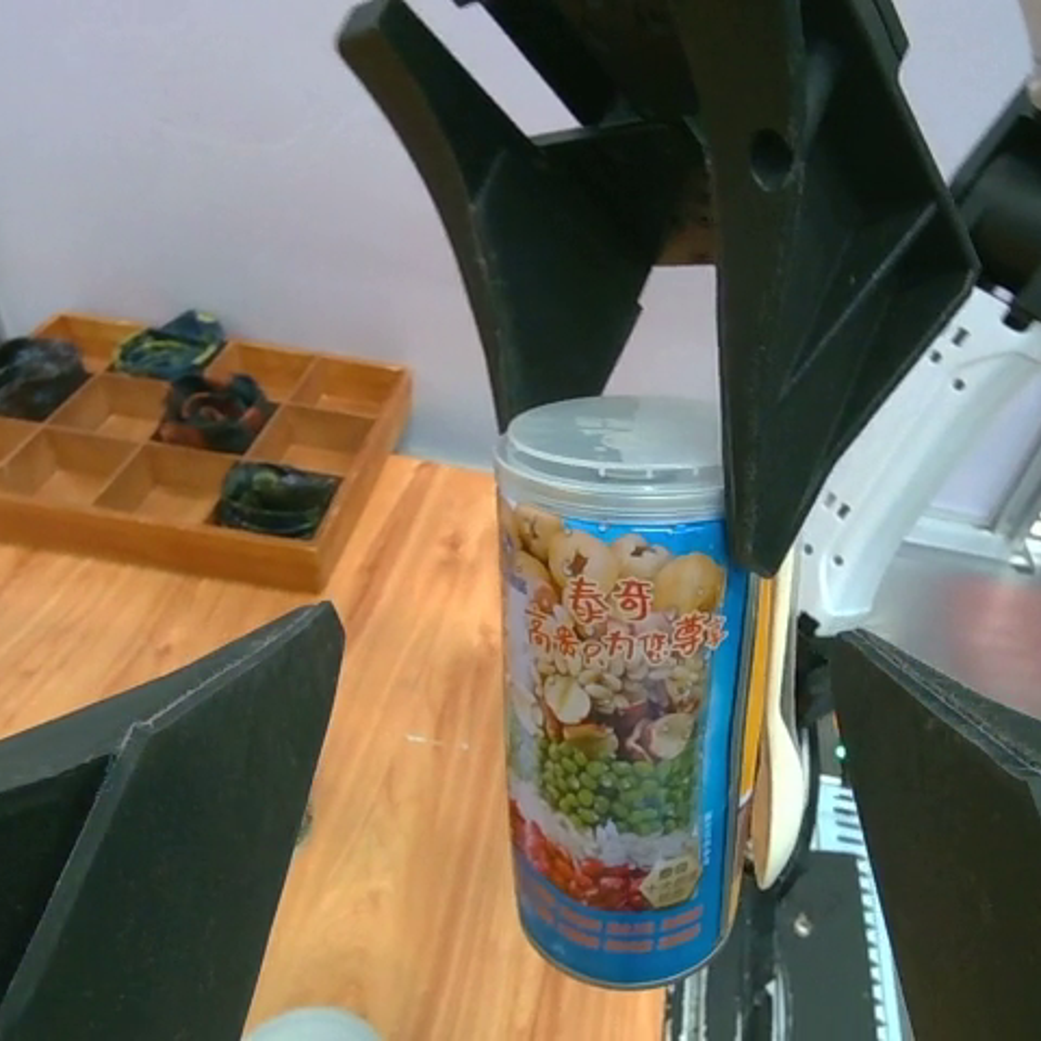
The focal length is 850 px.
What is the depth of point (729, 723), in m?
0.200
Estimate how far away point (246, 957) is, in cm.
11.2
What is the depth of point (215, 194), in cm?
72.7
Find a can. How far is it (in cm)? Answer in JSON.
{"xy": [623, 595], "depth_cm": 17.7}
